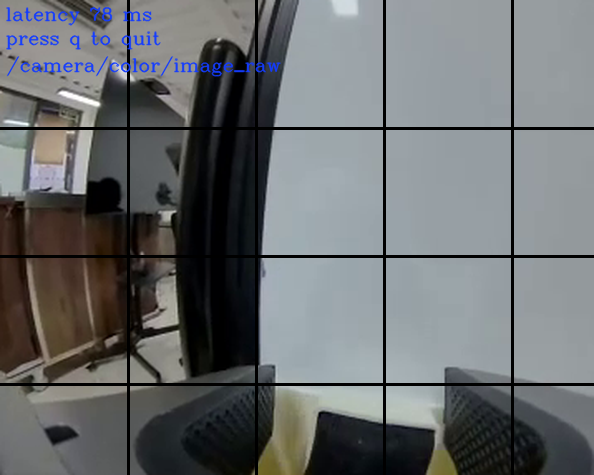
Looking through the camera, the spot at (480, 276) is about 3.5 in away.
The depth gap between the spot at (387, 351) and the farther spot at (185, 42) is 92.9 in.
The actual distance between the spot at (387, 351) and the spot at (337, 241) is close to 2.1 in.
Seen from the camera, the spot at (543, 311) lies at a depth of 3.1 in.
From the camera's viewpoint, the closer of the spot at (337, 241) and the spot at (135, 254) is the spot at (337, 241).
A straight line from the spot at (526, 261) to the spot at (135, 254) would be 76.9 in long.
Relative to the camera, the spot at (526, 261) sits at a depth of 3.2 in.
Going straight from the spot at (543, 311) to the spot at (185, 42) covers 141.2 in.
